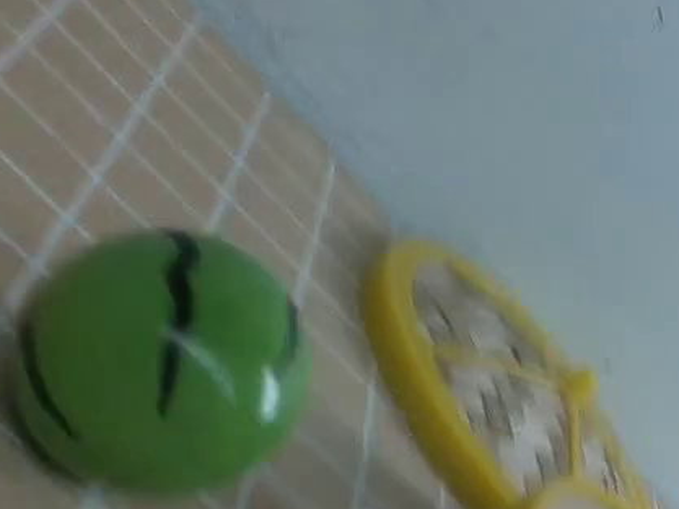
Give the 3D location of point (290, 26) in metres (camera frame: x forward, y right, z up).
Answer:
(0.769, -0.023, 0.114)

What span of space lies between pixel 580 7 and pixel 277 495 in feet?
1.152

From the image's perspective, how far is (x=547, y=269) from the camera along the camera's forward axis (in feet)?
2.640

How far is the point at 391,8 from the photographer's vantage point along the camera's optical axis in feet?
2.489

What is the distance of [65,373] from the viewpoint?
0.385m

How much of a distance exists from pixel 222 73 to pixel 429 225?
0.144m

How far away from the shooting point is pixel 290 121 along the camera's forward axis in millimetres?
760

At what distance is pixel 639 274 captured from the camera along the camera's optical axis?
800mm

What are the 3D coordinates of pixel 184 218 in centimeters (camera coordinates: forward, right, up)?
(58.3, -5.7, 1.3)

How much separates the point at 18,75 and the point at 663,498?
1.564 feet

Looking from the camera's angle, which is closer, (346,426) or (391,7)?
(346,426)

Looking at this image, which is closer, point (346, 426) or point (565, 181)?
point (346, 426)

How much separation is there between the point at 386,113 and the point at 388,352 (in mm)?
177

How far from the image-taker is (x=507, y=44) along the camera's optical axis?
0.757 metres

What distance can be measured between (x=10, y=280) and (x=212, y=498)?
0.087 meters

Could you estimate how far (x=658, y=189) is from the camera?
778 mm

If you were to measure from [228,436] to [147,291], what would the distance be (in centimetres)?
4.2

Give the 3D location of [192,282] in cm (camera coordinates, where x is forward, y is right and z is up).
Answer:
(38.7, -3.6, -0.7)

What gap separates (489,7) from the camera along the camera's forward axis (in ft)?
2.463

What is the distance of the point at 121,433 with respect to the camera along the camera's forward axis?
15.08 inches
